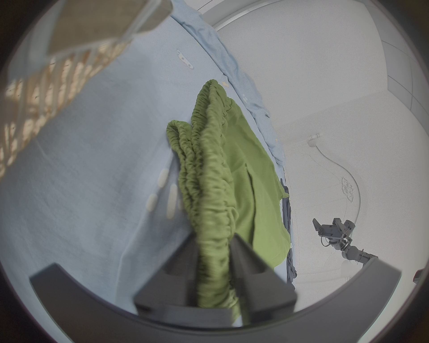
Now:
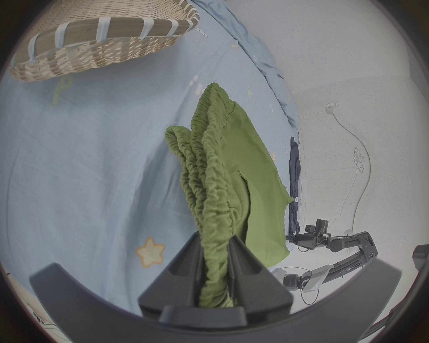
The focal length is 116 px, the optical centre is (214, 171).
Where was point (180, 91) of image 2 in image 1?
[124, 222]
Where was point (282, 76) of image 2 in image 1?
[269, 116]
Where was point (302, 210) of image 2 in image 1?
[295, 251]
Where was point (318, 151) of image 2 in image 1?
[306, 187]
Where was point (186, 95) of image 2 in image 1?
[141, 226]
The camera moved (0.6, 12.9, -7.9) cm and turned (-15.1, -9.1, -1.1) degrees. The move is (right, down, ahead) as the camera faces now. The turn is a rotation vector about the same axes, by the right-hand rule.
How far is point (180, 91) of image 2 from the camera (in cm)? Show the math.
Match in image 1: (124, 222)
Lens distortion: too large to triangulate
Depth by eye ≈ 14.4 cm
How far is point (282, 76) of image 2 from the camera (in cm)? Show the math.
Match in image 1: (269, 116)
Lens distortion: too large to triangulate
Depth by eye ≈ 59.9 cm
